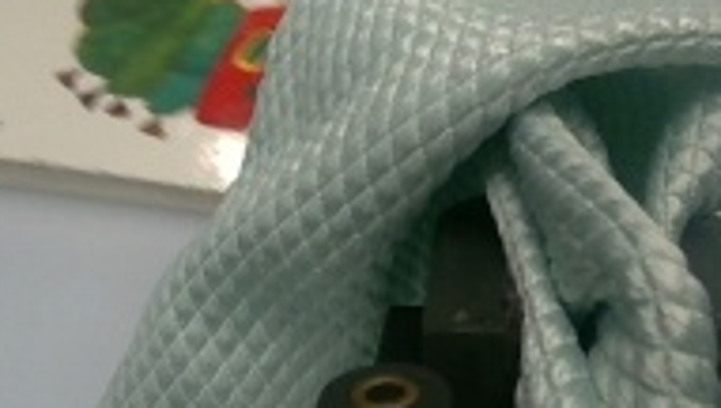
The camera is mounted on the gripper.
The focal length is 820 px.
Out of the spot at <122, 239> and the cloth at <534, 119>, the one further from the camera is the spot at <122, 239>.
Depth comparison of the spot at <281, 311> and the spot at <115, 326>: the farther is the spot at <115, 326>.
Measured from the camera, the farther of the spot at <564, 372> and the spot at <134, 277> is the spot at <134, 277>.
